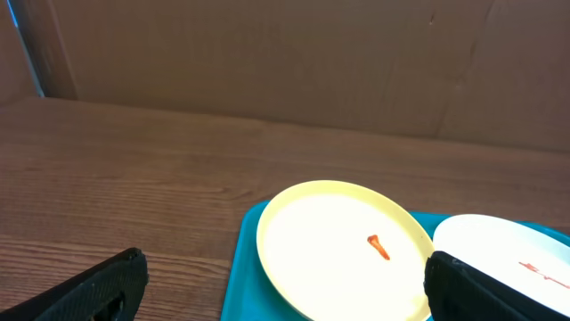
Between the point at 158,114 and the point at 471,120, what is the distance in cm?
64.8

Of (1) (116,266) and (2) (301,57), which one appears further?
(2) (301,57)

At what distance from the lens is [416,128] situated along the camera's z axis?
0.616 metres

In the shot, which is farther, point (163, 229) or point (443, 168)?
point (443, 168)

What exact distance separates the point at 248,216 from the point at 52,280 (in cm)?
18.8

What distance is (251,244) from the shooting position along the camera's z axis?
0.304 meters

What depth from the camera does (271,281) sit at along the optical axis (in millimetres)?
246

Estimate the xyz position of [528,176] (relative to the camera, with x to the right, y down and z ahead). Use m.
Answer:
(0.438, 0.026, 0.518)

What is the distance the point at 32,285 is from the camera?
25.0 cm

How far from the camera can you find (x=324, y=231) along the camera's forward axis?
12.78 inches

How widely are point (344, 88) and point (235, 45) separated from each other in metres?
0.225

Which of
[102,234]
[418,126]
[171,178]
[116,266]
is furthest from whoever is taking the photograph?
[418,126]

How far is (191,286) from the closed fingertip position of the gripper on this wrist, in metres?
0.208

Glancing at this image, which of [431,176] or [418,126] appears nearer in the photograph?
[431,176]

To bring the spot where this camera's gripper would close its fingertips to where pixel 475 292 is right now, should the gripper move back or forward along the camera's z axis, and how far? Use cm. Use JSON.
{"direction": "back", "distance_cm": 2.4}

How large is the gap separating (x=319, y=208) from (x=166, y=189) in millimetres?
203

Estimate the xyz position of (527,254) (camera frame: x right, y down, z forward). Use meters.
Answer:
(0.278, 0.107, 0.330)

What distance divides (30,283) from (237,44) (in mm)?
454

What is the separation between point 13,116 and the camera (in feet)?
1.691

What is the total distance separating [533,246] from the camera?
0.335m

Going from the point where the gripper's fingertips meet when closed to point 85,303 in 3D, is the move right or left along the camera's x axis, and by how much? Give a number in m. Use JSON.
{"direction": "left", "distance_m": 0.047}

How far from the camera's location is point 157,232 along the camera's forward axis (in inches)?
12.52

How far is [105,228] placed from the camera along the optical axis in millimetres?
314

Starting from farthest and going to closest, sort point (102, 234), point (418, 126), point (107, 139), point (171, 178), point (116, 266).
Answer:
point (418, 126) → point (107, 139) → point (171, 178) → point (102, 234) → point (116, 266)

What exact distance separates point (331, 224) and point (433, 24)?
41.5 centimetres

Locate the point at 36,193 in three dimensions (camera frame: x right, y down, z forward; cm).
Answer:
(-30.7, 3.9, 35.2)

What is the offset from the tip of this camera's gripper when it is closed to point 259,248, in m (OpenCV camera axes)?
(-0.024, 0.047, 0.173)
